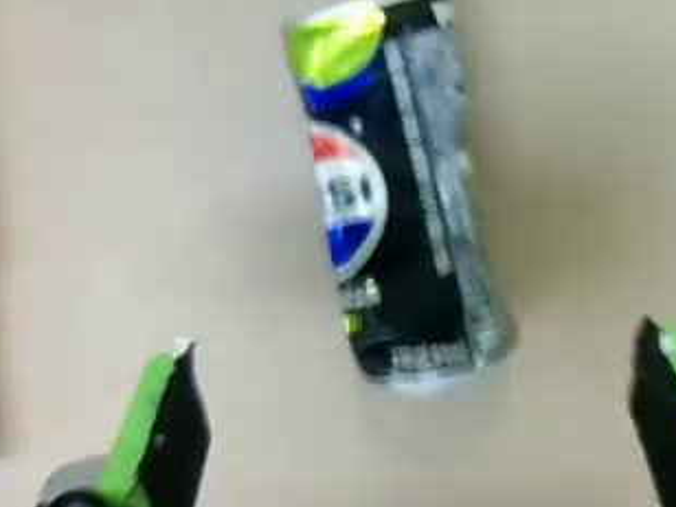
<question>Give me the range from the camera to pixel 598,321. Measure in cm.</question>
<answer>about 26.6 centimeters</answer>
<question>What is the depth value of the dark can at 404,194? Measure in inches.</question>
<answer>about 8.7 inches</answer>
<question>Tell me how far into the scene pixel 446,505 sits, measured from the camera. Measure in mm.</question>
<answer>about 289 millimeters</answer>
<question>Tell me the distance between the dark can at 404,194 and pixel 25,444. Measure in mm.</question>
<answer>about 196 millimeters</answer>
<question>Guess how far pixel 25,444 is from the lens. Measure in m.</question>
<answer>about 0.307 meters</answer>
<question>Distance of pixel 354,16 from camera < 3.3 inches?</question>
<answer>no</answer>
